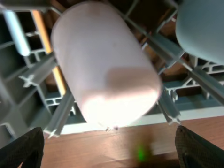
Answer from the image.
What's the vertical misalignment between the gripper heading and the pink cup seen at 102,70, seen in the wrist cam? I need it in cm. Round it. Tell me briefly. Should be 4 cm up.
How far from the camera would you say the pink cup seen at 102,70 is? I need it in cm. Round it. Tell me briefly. Maybe 9 cm.
